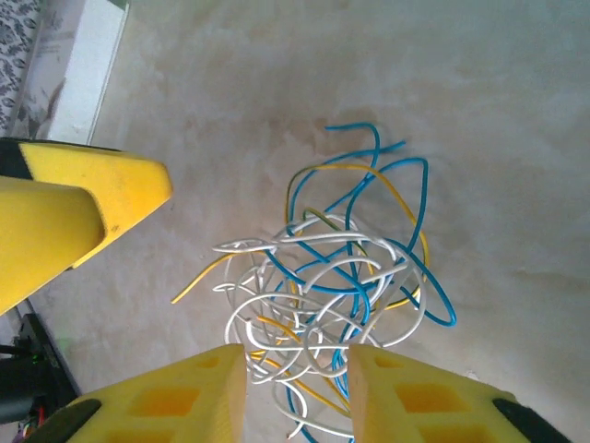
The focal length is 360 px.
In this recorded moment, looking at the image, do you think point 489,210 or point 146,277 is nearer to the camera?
point 489,210

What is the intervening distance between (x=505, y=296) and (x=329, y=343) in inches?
2.92

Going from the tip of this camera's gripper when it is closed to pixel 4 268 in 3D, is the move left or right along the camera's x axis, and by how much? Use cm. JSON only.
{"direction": "left", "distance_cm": 6.4}

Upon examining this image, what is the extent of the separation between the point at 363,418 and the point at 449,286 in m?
0.082

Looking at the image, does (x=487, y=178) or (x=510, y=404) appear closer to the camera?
(x=510, y=404)

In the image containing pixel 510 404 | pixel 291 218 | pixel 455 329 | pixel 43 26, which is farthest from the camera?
pixel 43 26

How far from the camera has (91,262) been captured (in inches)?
14.19

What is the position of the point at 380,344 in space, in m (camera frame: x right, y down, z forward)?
(0.037, 0.052, 0.157)

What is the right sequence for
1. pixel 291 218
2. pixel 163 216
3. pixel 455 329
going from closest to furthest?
pixel 455 329, pixel 291 218, pixel 163 216

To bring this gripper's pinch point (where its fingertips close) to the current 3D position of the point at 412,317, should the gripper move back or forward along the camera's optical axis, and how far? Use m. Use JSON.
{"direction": "forward", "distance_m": 0.059}

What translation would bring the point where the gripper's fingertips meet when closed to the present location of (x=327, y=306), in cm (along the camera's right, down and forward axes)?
(1.4, 0.2, 7.1)

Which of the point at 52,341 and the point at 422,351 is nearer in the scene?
the point at 422,351

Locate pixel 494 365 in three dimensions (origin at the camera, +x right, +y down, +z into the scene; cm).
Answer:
(7.3, 5.1, 13.1)

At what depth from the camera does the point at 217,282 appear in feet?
0.771

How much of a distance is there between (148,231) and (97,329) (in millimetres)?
114

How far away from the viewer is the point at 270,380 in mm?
192

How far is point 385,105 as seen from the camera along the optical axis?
176 millimetres

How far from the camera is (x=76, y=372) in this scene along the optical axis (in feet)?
1.130

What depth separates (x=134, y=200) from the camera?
0.511 ft

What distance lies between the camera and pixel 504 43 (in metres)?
0.145

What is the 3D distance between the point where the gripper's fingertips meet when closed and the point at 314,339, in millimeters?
88

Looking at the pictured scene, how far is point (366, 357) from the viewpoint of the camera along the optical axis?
0.266 feet

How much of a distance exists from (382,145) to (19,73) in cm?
60.5

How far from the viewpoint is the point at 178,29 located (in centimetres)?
32.0

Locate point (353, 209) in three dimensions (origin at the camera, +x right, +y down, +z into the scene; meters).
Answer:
(0.029, -0.008, 0.179)

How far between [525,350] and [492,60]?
0.113 m

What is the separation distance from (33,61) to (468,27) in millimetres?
541
